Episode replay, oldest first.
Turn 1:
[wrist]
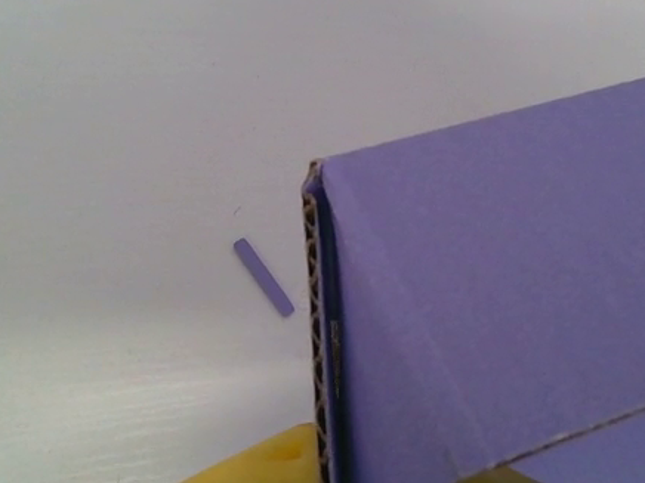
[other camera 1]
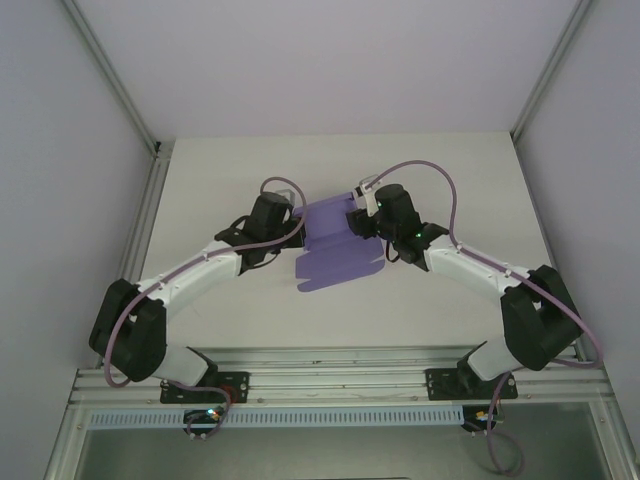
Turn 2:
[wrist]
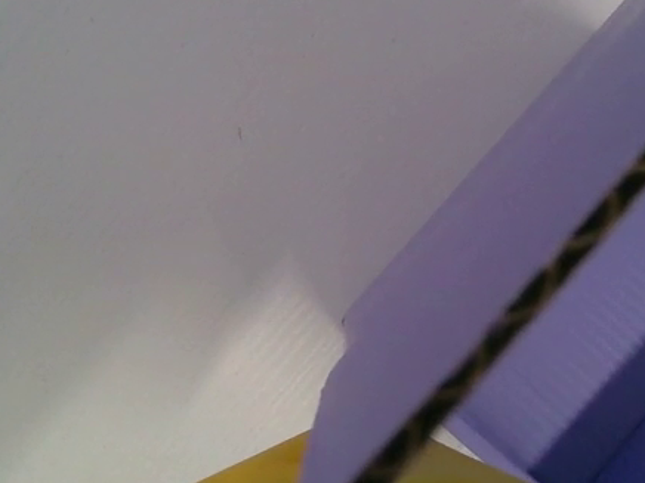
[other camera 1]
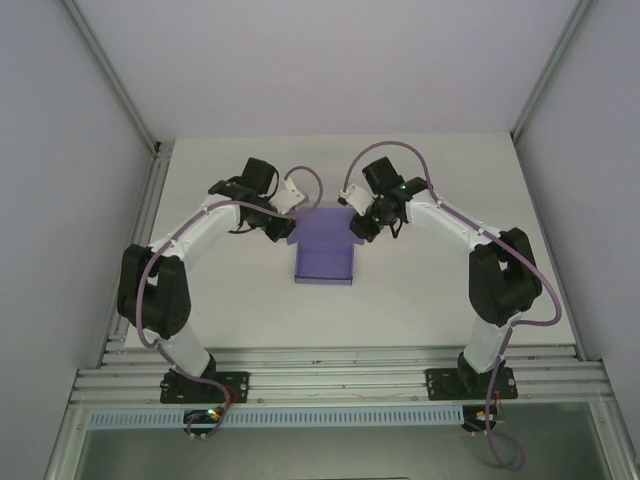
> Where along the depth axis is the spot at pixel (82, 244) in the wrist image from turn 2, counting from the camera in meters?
0.197 metres
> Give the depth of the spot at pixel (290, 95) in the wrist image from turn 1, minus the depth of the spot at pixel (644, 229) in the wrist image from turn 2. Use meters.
0.041 metres
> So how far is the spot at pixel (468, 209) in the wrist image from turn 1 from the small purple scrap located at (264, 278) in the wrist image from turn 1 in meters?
0.165 metres
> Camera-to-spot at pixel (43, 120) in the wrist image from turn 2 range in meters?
0.198 metres
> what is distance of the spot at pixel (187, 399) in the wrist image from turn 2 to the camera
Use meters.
0.198 metres
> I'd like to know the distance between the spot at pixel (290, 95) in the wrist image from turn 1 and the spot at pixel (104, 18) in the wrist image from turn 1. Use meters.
0.080 metres
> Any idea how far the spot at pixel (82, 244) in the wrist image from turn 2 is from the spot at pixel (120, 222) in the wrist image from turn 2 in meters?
0.015 metres
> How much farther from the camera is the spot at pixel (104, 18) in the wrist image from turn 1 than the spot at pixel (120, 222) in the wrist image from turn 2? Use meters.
0.032 metres
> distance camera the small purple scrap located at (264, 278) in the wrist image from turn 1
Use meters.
0.228 metres
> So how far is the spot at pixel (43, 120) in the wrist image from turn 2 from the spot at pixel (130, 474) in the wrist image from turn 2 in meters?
0.124 metres
